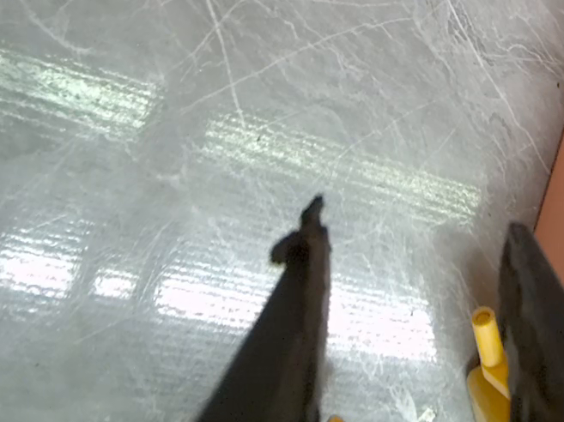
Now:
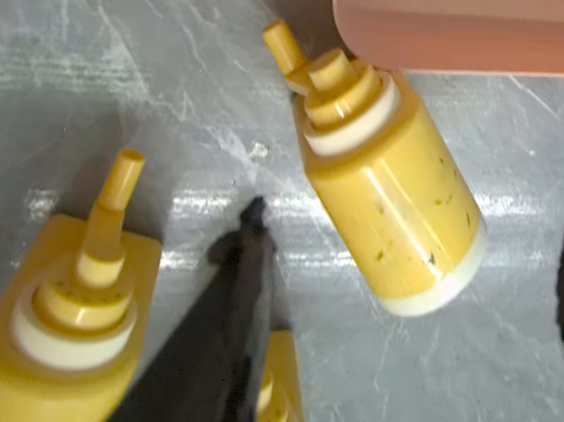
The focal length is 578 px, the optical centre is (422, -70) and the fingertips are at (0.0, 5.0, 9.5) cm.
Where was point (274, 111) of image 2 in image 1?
[448, 378]
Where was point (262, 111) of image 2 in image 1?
[438, 376]
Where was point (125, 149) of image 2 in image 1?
[327, 411]
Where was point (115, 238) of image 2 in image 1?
out of view
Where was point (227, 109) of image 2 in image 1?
[409, 371]
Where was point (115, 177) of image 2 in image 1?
out of view
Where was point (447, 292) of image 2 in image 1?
out of view
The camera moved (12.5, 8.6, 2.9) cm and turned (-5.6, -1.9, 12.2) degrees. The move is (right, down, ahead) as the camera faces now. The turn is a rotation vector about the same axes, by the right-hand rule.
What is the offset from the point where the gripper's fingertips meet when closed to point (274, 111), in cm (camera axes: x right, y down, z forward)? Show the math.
In image 1: (448, 378)
Lens distortion: small
Corrected for the turn = (448, 378) rotated by (5.6, 1.9, -12.2) degrees = (547, 280)
Shift in x = 547 - 274 = 273 px
Pixels from centre = 547 - 422 = 125 px
Depth = (focal length * move right - pixels from centre * move ahead) / shift = (578 * 12.5 - 125 * 2.9) / 273 = (7225 - 362.5) / 273 = 6862.5 / 273 = 25.1 cm
Right of the camera ~ -6.5 cm
Down from the camera ~ 7.4 cm
Offset = (right, down, depth) - fingertips = (-6.5, 7.4, 25.1) - (0.0, 5.0, 9.5) = (-6.5, 2.4, 15.6) cm
If I closed now, would that point be between the fingertips? no
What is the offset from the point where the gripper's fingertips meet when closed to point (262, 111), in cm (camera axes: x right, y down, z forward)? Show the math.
In image 1: (438, 376)
Lens distortion: small
Corrected for the turn = (438, 376) rotated by (5.6, 1.9, -12.2) degrees = (538, 280)
Shift in x = 538 - 262 = 276 px
Pixels from centre = 538 - 422 = 116 px
Depth = (focal length * move right - pixels from centre * move ahead) / shift = (578 * 12.5 - 116 * 2.9) / 276 = (7225 - 336.4) / 276 = 6888.6 / 276 = 25.0 cm
Right of the camera ~ -6.9 cm
Down from the camera ~ 7.3 cm
Offset = (right, down, depth) - fingertips = (-6.9, 7.3, 25.0) - (0.0, 5.0, 9.5) = (-6.9, 2.3, 15.5) cm
If I closed now, would that point be between the fingertips? no
